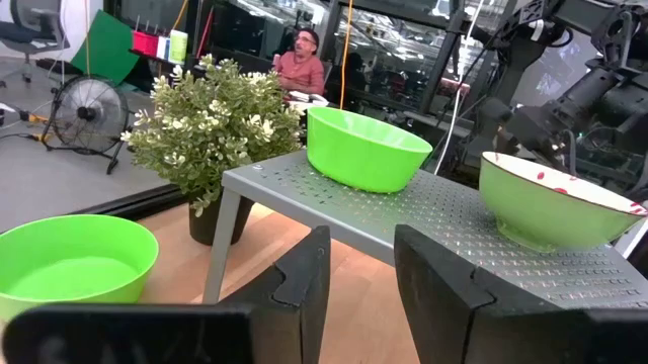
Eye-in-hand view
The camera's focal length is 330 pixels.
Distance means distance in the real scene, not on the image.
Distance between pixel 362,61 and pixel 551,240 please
Approximately 2.914 m.
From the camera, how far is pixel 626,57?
Approximately 0.384 m.
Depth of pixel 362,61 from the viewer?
Approximately 2.913 m.
